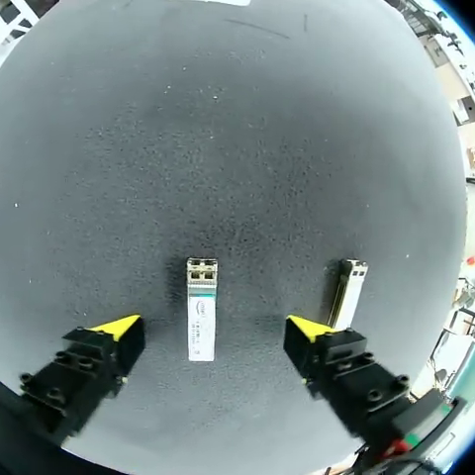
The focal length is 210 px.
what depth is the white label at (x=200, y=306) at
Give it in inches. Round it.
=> ~4 in
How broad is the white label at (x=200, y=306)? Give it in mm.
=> ~14 mm
